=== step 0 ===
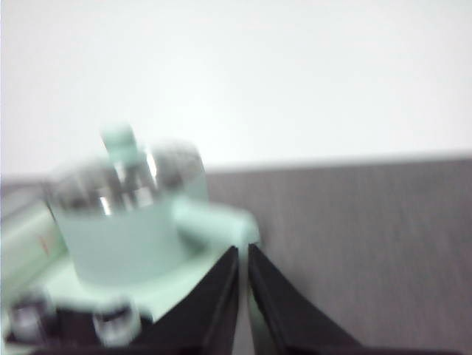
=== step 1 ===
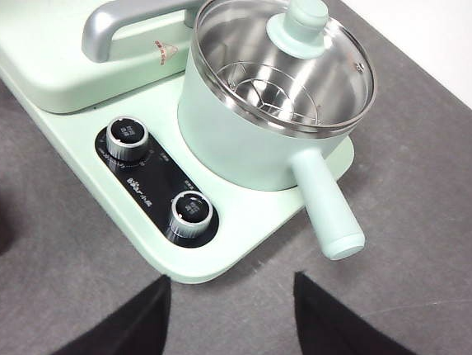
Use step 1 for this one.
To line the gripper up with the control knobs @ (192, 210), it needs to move 3 cm left.
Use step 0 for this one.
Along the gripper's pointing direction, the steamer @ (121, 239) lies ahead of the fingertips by 16 cm.
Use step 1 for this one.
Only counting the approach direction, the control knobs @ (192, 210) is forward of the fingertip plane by 16 cm.
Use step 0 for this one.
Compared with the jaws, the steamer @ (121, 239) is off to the left.
